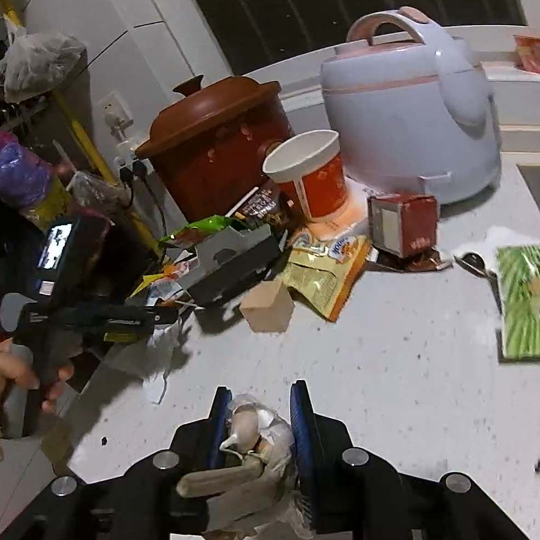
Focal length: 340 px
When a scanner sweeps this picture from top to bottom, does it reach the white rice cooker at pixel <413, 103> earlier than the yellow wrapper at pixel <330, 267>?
yes
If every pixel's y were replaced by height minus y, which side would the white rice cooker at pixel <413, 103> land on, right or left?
right
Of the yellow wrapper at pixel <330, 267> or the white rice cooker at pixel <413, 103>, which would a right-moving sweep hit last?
the white rice cooker
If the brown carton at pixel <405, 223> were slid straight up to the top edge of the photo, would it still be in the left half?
no
